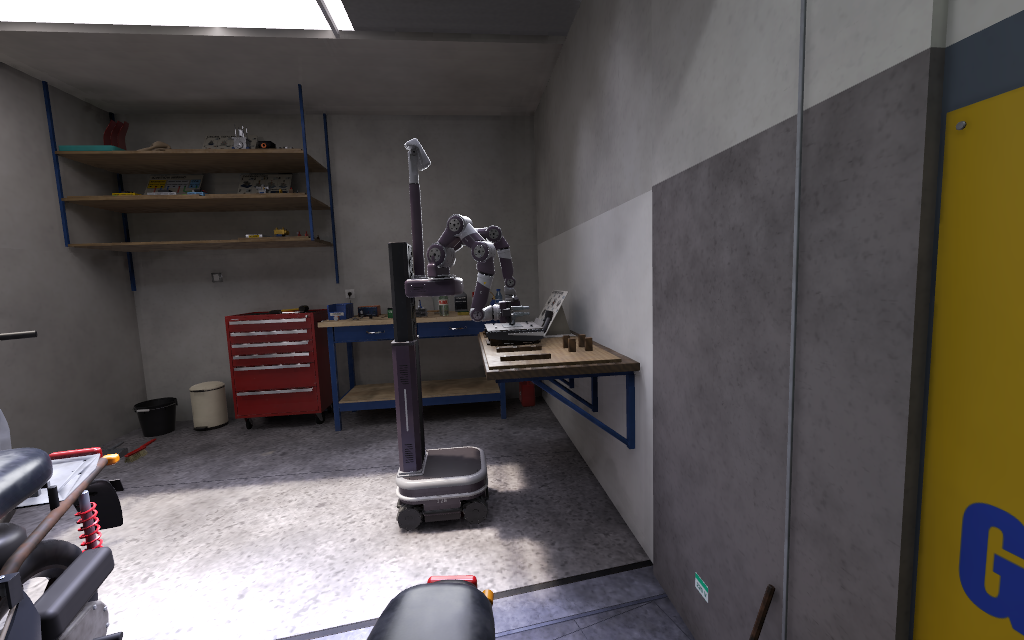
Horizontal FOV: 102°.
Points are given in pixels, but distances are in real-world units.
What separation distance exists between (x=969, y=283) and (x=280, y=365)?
3.795m

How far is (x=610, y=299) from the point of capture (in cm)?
206.7

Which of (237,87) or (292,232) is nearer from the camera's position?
(237,87)

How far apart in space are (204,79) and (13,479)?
121.91 inches

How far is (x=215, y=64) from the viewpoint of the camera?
2.815 metres

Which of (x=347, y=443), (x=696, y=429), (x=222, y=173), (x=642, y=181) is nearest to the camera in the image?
(x=696, y=429)

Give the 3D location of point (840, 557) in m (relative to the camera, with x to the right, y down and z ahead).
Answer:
(0.628, 0.454, 0.796)

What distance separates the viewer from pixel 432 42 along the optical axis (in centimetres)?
265.1

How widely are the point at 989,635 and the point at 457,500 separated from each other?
5.759 ft

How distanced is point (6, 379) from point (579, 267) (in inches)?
145.01

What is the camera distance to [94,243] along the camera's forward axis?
307.9 centimetres

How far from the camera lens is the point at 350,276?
386.5 cm

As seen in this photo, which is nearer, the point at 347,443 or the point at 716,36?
the point at 716,36

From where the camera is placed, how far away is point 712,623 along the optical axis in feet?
4.094

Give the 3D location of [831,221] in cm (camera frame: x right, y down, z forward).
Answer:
(59.9, -18.5, 78.1)

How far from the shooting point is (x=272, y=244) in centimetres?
344.6

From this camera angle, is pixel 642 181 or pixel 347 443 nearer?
pixel 642 181

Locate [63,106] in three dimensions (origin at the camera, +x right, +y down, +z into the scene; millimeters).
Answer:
(-3339, -1589, 3100)

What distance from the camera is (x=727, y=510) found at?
3.762 feet

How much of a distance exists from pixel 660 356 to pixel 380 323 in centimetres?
238.9

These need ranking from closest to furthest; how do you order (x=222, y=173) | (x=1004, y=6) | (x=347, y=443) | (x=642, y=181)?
(x=1004, y=6)
(x=642, y=181)
(x=347, y=443)
(x=222, y=173)

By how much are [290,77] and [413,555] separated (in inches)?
128.48

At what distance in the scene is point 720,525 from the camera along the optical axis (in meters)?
1.183
